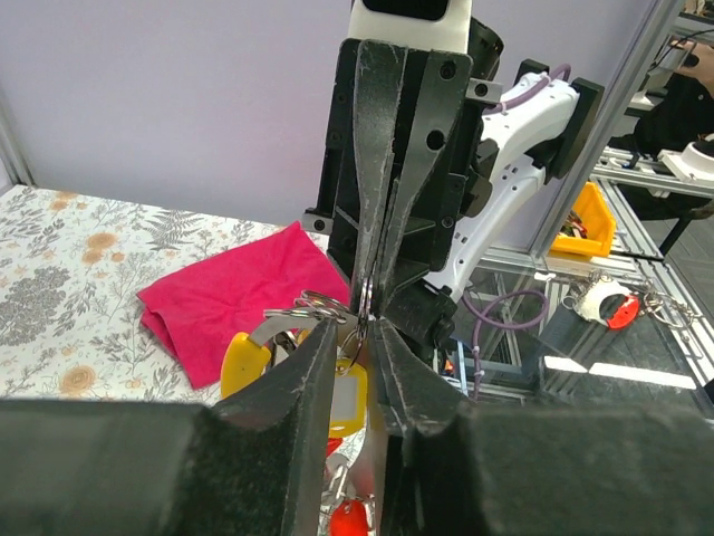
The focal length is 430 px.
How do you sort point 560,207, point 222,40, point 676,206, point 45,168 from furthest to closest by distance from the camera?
point 676,206 > point 45,168 > point 560,207 > point 222,40

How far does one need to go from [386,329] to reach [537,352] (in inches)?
24.33

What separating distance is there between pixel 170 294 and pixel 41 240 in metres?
0.28

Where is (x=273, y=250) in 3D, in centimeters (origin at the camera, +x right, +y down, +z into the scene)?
(-14.6, -3.9, 73.9)

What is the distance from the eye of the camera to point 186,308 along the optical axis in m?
0.60

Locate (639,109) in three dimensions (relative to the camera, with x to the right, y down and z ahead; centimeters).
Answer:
(95.8, -56.0, 146.6)

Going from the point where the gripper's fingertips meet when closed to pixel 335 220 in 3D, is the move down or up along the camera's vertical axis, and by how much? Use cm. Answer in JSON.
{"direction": "up", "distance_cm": 4.5}

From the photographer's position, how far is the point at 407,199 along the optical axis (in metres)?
0.17

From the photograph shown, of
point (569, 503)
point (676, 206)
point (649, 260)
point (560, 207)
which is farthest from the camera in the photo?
point (676, 206)

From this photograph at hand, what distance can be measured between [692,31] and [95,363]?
3.562 ft

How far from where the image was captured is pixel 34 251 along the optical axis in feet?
2.26

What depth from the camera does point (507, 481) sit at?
1.19 inches

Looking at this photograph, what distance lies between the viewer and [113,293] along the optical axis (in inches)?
25.44

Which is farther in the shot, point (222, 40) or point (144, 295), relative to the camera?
point (222, 40)

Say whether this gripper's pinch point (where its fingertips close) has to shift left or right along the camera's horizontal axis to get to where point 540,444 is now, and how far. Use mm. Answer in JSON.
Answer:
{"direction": "right", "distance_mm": 17}

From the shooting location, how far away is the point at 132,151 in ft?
2.62

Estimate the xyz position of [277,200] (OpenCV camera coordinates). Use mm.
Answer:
(-160, -142, 841)

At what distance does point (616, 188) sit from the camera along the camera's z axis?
3.730ft

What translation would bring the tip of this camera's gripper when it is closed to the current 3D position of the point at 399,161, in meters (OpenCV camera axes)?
(0.020, -0.065, 0.031)

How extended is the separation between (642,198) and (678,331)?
692 mm

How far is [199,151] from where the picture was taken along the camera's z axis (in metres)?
0.79

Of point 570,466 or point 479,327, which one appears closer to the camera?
point 570,466

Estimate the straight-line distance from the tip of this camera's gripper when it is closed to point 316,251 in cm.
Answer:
61.5

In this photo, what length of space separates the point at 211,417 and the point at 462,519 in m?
0.02

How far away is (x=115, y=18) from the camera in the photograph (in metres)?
0.65

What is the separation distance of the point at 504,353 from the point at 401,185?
1.830 feet

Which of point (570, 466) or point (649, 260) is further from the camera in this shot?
point (649, 260)
